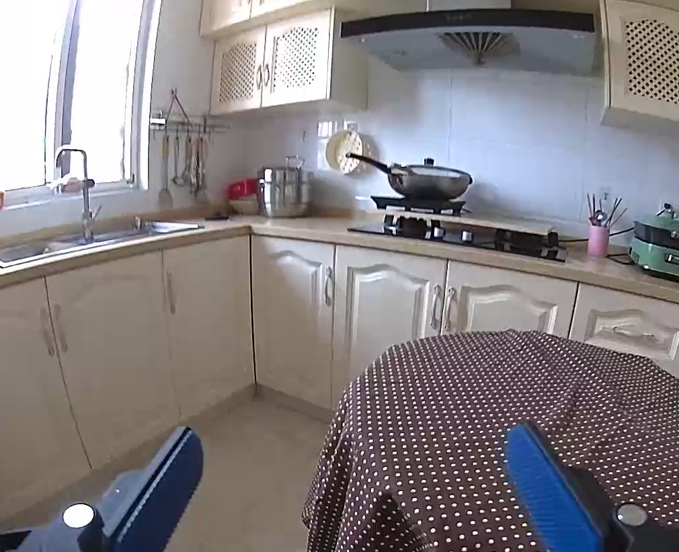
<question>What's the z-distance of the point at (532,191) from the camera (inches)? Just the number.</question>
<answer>60.8</answer>
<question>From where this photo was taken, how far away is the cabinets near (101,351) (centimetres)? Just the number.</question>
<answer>110.8</answer>
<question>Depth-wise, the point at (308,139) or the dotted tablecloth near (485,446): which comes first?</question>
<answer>dotted tablecloth near (485,446)</answer>
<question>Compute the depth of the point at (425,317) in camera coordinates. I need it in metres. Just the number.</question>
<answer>1.308</answer>
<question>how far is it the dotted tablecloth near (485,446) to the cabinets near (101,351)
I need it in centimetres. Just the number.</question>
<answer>113.9</answer>
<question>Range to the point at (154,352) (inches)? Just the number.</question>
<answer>50.9</answer>
